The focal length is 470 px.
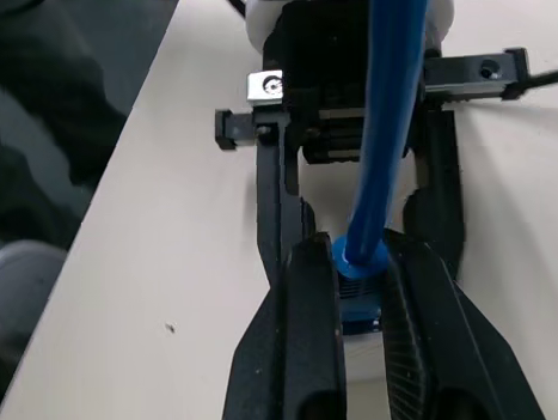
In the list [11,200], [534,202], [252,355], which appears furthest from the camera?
[11,200]

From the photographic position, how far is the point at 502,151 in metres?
0.18

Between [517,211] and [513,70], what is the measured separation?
5.8 cm

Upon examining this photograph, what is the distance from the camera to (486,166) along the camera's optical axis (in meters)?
0.18

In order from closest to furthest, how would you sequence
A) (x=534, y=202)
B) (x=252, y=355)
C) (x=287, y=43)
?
(x=252, y=355) → (x=287, y=43) → (x=534, y=202)

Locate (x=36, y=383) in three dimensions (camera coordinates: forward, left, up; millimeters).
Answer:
(155, 77, -55)

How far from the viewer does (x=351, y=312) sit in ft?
0.30

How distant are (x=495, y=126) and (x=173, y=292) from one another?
0.14m

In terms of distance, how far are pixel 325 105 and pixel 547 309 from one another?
93 millimetres

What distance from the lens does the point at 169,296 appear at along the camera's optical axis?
0.16 m

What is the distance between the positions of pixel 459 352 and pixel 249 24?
11.4cm

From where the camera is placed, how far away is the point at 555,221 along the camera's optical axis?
15.9cm

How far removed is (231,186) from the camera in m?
0.19

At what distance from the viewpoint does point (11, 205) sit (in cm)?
82.1

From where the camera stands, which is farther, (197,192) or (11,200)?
(11,200)

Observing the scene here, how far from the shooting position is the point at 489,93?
0.13 m

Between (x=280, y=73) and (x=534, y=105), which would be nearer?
(x=280, y=73)

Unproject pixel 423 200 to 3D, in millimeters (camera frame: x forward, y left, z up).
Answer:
(125, -39, 3)

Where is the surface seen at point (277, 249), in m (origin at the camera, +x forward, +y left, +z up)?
(0.127, 0.000, -0.011)

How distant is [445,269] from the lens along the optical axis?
0.246ft

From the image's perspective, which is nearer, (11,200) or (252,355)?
(252,355)

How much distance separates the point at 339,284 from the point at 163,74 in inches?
7.62

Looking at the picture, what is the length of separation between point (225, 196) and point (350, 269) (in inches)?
4.33
